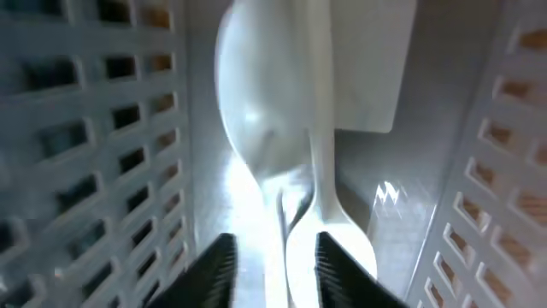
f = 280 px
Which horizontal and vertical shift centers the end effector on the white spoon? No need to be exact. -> Adjust 1 cm left and 4 cm up.
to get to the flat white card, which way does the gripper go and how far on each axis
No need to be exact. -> 4 cm right, 5 cm up and 3 cm forward, relative to the hand.
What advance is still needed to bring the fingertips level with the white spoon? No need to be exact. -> Something like 3 cm.
